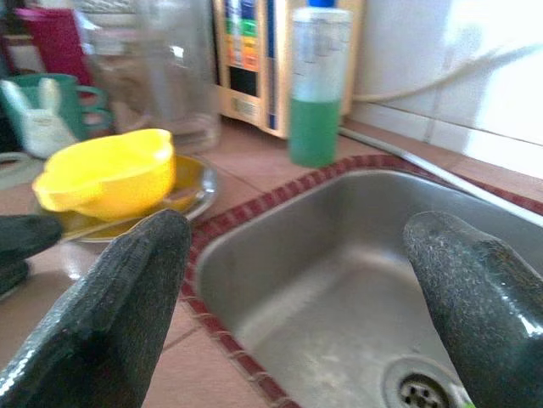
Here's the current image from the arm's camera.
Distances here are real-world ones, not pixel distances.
Q1. Tell me how far it is between the point at [342, 201] and the point at [145, 310]. A rough figure will do. Answer in a sentence.
A1. The 3D distance between the point at [342, 201] and the point at [145, 310] comes to 39cm.

Q2. In three-dimensional space, how far apart are the point at [149, 364] and the point at [148, 104]? A rough figure will do. Answer in a sentence.
A2. The vector from the point at [149, 364] to the point at [148, 104] has a length of 43cm.

Q3. camera distance: the point at [336, 84] less than the point at [130, 374]? Return a boolean.
A3. False

Q4. Between the point at [130, 374] and the point at [92, 288], what's the distance? A rough figure will do. Answer in a sentence.
A4. The estimated distance from the point at [92, 288] to the point at [130, 374] is 2cm.

Q5. What's the camera depth reading for the point at [148, 104]? A rough figure will do. Answer in a sentence.
A5. The picture puts the point at [148, 104] at a depth of 45cm.

Q6. camera to the point at [342, 201] distance pls
A rough figure will do. Answer in a sentence.
A6. The picture puts the point at [342, 201] at a depth of 44cm.

Q7. Quick one: depth of the point at [145, 310]? A rough figure will do. Answer in a sentence.
A7. The distance from the camera to the point at [145, 310] comes out to 7cm.

Q8. What's the depth of the point at [149, 364] in this frame? A rough figure will do. Answer in a sentence.
A8. Measured from the camera, the point at [149, 364] is 7cm away.

